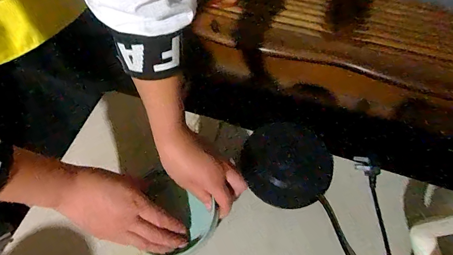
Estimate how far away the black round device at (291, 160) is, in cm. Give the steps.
Edges: (237, 165), (333, 165)
True size ≈ 16.0 cm
Size in pixels = 333 − 237 = 96 px
Focal length ≈ 330 px
Depth = focal length × true size / size in pixels = 330 × 16.0 / 96 = 55.0 cm
